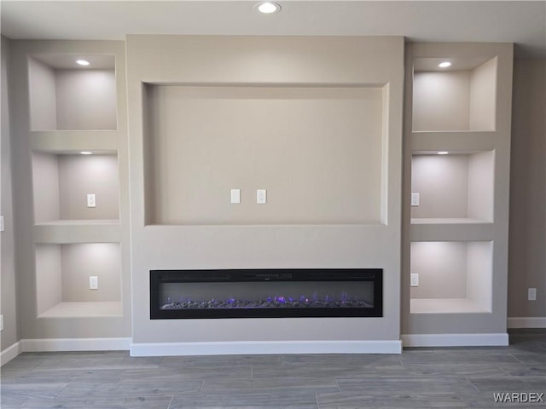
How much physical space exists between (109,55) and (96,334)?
92.7 inches

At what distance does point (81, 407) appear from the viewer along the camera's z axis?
2.13 m

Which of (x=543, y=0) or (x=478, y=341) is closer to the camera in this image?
(x=543, y=0)

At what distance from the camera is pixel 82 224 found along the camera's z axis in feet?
9.23

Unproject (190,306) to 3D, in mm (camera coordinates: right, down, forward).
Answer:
(-695, 861, 2818)

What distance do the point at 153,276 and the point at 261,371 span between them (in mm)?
1144

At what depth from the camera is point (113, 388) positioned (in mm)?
2332

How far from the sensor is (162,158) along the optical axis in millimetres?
2834

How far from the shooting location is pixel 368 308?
2.82 metres

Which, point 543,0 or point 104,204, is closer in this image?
point 543,0

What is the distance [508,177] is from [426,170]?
0.65 metres

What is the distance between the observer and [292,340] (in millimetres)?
2801

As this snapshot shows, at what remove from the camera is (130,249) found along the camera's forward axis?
2.82 metres

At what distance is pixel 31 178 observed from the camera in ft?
9.11

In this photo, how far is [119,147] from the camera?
9.06ft

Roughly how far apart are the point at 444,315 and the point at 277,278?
1506 millimetres

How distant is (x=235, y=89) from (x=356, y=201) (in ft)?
4.62

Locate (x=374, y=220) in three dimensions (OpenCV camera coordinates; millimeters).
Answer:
(883, 137, 2891)

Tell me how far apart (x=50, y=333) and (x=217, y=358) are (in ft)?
4.75

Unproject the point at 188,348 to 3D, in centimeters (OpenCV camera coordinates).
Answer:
(-70, 120, 278)
